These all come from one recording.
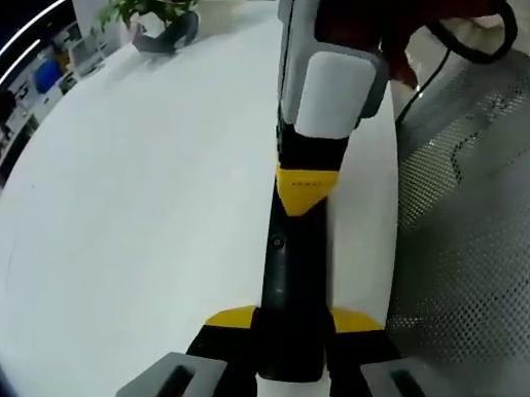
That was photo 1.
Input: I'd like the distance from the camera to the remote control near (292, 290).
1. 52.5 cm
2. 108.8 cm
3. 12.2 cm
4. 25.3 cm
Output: 3
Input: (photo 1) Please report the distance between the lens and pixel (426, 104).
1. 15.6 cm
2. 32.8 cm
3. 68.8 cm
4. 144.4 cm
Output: 1
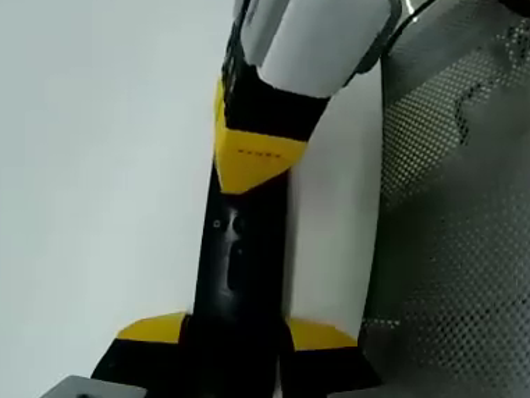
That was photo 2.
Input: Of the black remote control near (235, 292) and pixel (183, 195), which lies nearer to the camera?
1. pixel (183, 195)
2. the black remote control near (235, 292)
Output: 2
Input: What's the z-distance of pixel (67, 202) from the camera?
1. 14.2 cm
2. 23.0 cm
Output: 1
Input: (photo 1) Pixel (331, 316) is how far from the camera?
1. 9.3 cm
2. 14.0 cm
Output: 1
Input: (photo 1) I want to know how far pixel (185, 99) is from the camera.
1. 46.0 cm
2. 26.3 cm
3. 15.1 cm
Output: 2
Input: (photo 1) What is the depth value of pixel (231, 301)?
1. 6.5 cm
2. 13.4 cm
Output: 2
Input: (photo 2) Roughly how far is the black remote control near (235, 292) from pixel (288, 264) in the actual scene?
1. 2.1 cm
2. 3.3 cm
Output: 2
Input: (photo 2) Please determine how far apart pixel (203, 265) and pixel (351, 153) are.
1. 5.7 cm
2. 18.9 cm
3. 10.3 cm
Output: 3
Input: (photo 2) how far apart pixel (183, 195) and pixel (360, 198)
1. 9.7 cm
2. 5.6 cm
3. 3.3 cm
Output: 1
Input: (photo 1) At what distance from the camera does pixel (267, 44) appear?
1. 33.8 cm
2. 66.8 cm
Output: 1
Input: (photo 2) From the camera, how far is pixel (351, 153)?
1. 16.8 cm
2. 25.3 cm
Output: 1
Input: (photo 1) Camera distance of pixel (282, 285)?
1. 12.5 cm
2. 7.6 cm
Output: 1
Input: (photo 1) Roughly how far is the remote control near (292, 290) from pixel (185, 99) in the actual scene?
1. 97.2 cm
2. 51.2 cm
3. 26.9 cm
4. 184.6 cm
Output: 3
